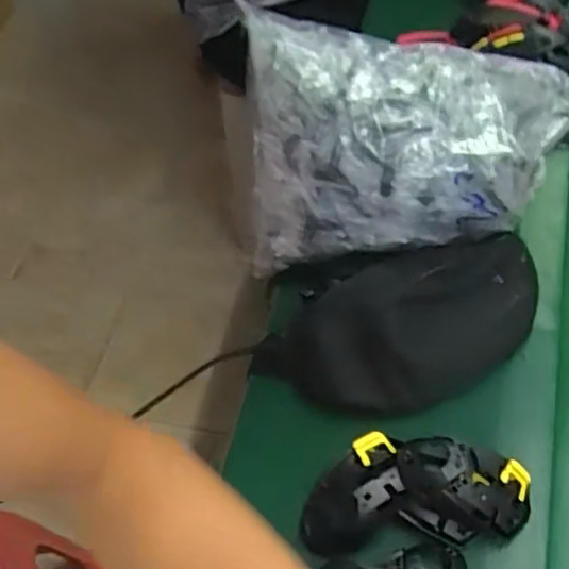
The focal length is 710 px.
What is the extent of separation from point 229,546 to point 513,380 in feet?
1.25

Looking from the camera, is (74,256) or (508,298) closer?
(508,298)

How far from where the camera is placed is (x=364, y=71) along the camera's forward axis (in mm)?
662

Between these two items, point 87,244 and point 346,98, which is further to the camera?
point 87,244

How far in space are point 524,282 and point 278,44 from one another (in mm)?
329

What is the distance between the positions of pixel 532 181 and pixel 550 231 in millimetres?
78

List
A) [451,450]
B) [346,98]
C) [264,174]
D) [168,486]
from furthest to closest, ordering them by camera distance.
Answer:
1. [264,174]
2. [346,98]
3. [451,450]
4. [168,486]

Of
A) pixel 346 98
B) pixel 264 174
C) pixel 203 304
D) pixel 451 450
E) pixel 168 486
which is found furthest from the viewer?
pixel 203 304

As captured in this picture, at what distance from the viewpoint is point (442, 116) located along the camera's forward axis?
26.04 inches

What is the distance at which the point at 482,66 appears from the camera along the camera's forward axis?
68.9 centimetres

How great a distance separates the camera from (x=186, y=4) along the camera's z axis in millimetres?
1253

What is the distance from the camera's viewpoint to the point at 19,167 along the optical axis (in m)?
1.84

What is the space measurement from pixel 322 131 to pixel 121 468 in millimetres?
389

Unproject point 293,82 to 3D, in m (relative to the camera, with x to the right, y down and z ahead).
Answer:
(0.010, -0.183, 0.676)

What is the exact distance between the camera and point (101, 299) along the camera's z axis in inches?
69.99

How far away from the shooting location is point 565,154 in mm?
826

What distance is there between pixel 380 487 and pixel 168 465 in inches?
9.41

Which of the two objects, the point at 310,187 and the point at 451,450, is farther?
the point at 310,187

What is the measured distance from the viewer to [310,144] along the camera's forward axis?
2.211ft

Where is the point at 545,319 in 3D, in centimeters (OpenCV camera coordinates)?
(26.2, 3.5, 69.3)

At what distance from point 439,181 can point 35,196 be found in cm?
137.2

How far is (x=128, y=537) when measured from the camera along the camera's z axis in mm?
375

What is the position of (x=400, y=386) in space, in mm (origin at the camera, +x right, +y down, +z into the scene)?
(109, 96, 659)
